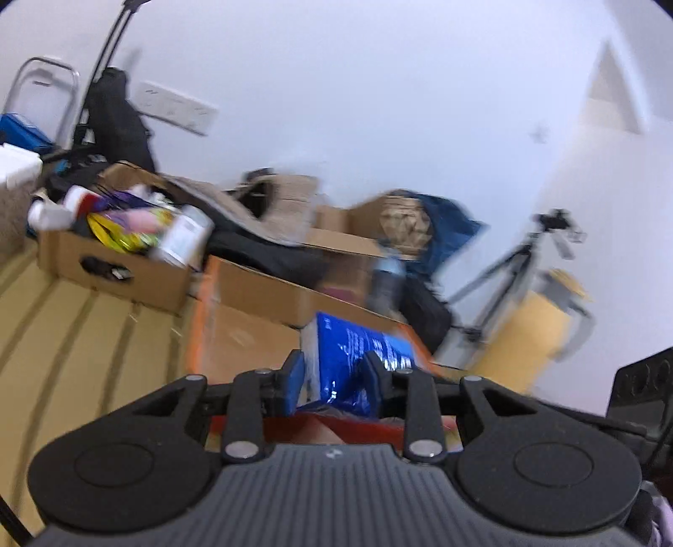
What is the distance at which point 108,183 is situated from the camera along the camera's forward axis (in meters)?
0.417

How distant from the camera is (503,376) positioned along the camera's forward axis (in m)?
0.519

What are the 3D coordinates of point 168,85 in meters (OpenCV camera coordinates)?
(-0.466, -0.548, 0.662)

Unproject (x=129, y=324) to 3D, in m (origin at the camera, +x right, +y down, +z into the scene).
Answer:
(-0.232, 0.050, 0.299)

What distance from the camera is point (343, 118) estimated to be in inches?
34.19

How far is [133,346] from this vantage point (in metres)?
0.278

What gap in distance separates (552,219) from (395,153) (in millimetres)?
639

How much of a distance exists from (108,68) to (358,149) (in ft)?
2.504

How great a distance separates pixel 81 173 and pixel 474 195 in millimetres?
1268

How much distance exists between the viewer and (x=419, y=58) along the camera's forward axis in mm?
823

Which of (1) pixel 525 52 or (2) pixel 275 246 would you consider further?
(1) pixel 525 52

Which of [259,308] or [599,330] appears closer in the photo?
[259,308]

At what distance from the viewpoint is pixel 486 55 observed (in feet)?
2.826

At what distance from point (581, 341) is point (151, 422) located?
6.620 ft

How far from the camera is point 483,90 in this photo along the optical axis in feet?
3.064

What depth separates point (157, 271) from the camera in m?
0.322

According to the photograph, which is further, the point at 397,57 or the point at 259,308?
the point at 397,57

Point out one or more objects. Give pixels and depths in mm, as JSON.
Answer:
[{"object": "orange-edged box", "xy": [252, 311], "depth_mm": 446}]
